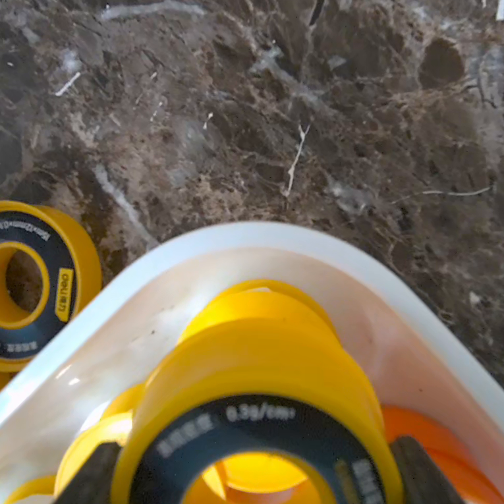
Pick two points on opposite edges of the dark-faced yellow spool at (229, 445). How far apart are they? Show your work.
Physical span ≈ 4.5 cm
Edges: (126, 445), (386, 445)
Span in the image = 386 - 126 = 260 px
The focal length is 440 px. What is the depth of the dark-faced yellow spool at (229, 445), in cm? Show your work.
Depth = focal length × physical span / span in the image = 440 × 4.5 / 260 = 7.6 cm
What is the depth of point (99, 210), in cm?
17.2
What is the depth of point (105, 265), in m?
0.17
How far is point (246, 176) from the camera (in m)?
0.17
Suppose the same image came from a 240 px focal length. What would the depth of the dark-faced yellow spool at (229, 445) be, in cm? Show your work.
Depth = focal length × physical span / span in the image = 240 × 4.5 / 260 = 4.2 cm
